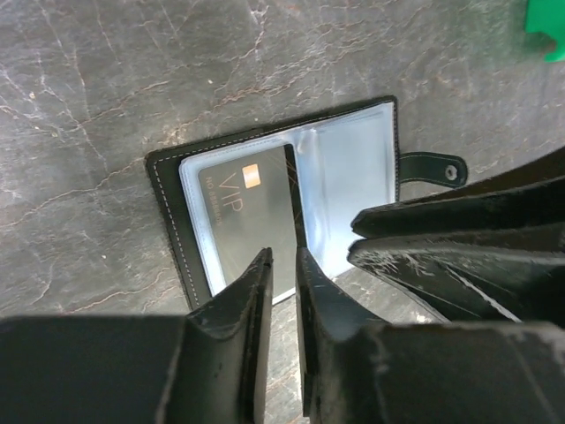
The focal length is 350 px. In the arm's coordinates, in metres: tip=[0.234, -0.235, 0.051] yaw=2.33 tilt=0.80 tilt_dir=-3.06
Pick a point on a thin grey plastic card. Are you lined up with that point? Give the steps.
Thin grey plastic card: at (281, 190)
Where the gripper would land if it went straight down: (244, 234)
Error right in the image: about 0.022 m
Error up in the image: about 0.020 m
Image right, in the arm's axes = (cos(yaw), sin(yaw)) = (cos(2.33), sin(2.33)) = (-0.688, 0.725)
Image up, in the arm's axes = (-sin(yaw), cos(yaw)) = (-0.725, -0.688)
Move = error right * image right + error up * image up = 0.022 * (-0.688, 0.725) + 0.020 * (-0.725, -0.688) = (-0.030, 0.002) m
New position = tip + move = (0.234, -0.235) + (-0.030, 0.002) = (0.204, -0.233) m
Distance to move = sqrt((-0.030)^2 + 0.002^2) = 0.030 m
Lined up (within 0.02 m)? 0.030 >= 0.02, so no
